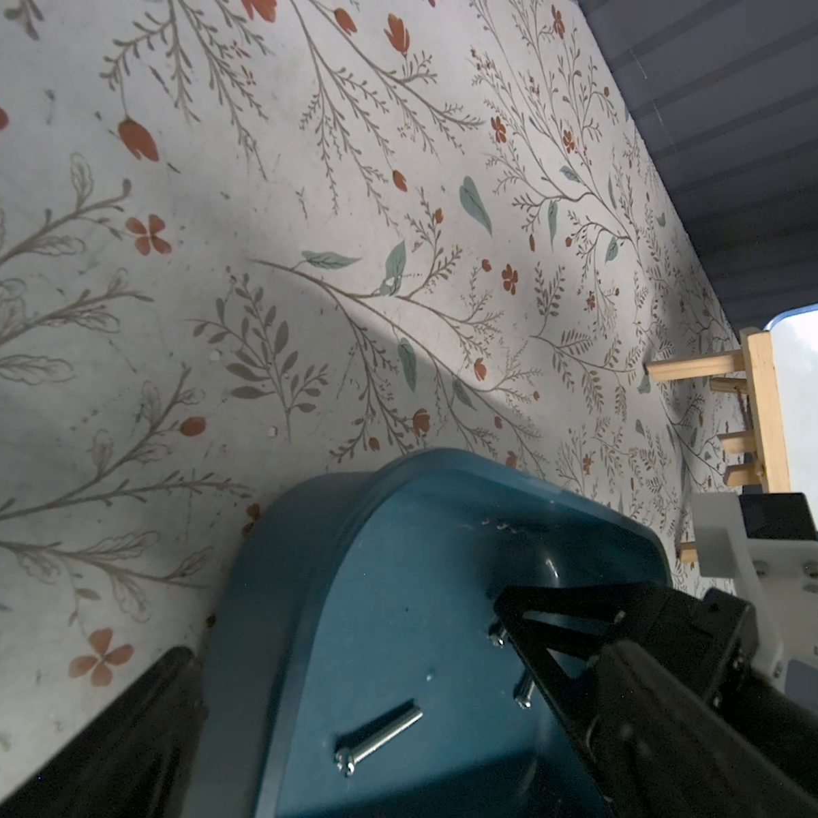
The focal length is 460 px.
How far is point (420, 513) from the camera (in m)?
0.201
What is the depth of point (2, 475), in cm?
11.2
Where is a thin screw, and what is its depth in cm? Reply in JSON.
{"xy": [349, 756], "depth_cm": 16.9}
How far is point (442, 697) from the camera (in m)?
0.209
